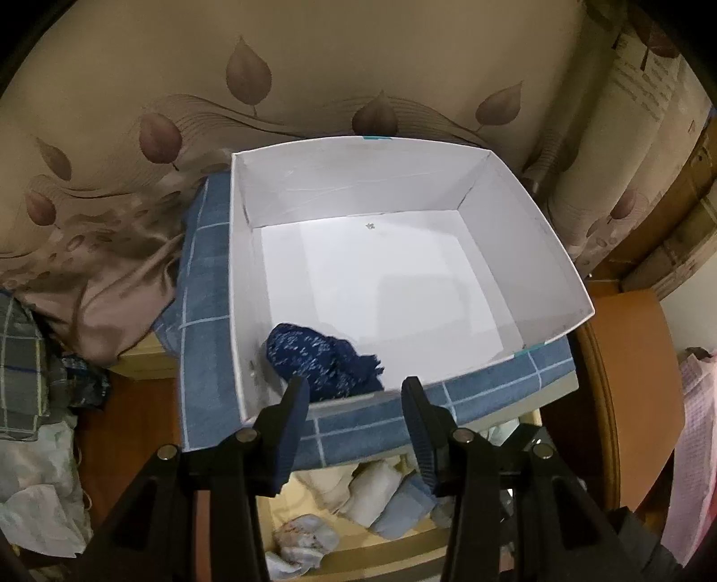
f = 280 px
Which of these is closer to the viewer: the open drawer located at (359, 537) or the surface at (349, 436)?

The surface at (349, 436).

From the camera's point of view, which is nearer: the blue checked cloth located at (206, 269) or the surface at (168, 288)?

The blue checked cloth located at (206, 269).

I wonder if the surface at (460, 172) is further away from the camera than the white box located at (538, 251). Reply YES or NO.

YES.

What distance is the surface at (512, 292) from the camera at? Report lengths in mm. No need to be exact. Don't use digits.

Three hundred four millimetres.

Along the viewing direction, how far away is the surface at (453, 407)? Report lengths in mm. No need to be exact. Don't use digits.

Two hundred forty-six millimetres.

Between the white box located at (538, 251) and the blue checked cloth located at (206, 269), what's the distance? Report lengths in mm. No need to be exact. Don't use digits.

Three hundred seventy-five millimetres.

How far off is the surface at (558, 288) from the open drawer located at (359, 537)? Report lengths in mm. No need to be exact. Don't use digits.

Four hundred eight millimetres.

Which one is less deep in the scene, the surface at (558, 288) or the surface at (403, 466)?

The surface at (558, 288).

